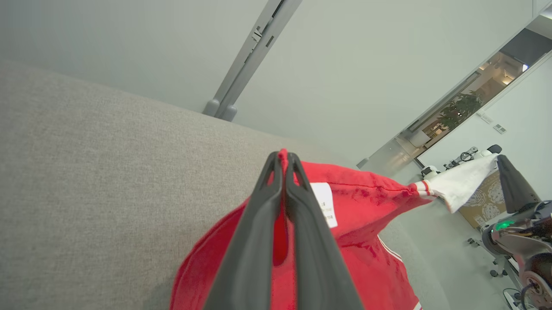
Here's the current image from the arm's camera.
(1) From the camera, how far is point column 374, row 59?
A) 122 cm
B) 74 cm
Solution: B)
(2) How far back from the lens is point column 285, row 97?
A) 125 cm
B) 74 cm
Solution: B)
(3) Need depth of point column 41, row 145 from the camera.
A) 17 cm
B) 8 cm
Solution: A)
